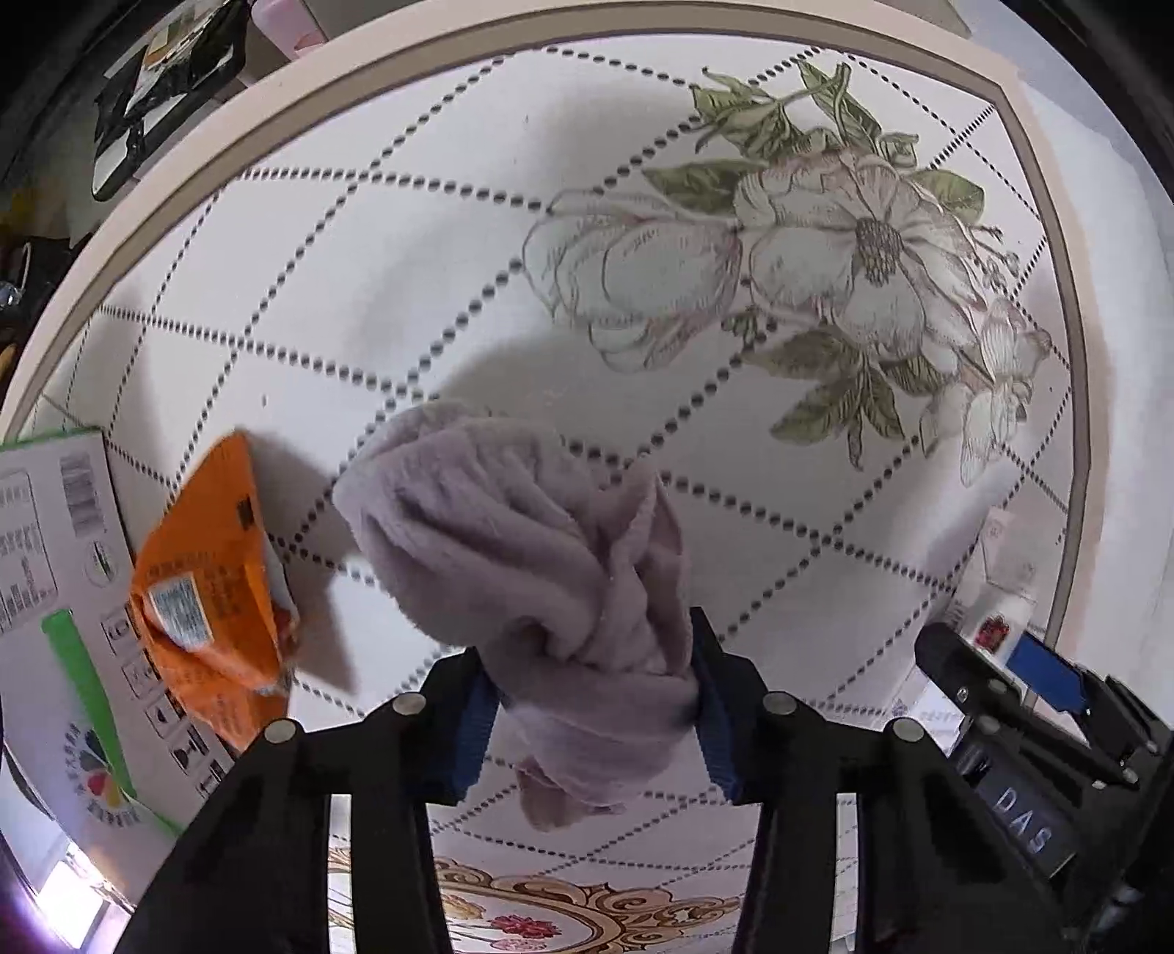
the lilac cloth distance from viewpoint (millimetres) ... 86
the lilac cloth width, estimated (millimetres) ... 58
